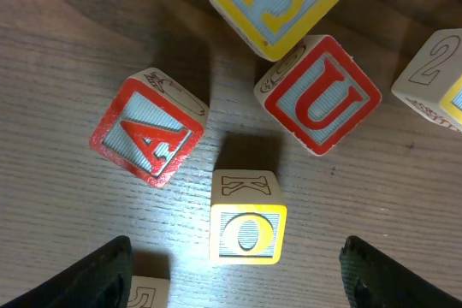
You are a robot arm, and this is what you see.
> how much do i slide the jaws over and up or down so they're lined up on the wooden block @ (450, 85)
Use inches.
right: 2.9, then up: 2.1
> Depth of the wooden block @ (450, 85) from the viewer (inches)?
3.6
